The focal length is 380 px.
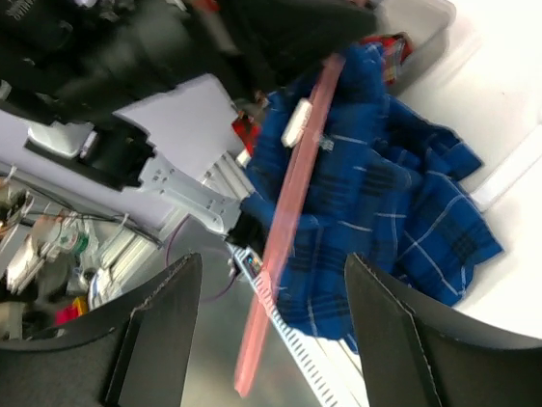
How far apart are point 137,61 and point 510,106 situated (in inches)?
24.64

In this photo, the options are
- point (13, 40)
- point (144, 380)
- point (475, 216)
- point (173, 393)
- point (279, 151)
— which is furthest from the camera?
point (475, 216)

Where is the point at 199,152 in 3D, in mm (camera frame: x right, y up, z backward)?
(-182, 128, -964)

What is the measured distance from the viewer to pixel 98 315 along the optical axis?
8.4 centimetres

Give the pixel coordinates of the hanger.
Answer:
[292,184]

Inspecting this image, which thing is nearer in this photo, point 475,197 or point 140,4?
point 140,4

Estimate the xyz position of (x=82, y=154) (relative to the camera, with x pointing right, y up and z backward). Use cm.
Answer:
(-22.8, 5.9, -45.9)

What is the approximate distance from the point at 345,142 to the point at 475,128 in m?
0.335

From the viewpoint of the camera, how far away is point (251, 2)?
0.642 feet

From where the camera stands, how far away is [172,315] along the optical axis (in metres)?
0.106

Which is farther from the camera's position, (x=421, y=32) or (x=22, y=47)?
(x=421, y=32)

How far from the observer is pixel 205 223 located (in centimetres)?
64.1

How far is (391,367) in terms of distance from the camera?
0.296ft

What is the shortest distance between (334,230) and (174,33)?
0.324 m

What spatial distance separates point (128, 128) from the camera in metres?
0.481

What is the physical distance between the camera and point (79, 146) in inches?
17.46

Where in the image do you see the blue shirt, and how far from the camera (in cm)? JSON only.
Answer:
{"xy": [398, 195], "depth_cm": 51.4}

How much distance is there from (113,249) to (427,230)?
2.954 ft

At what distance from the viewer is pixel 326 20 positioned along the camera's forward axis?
0.724 feet
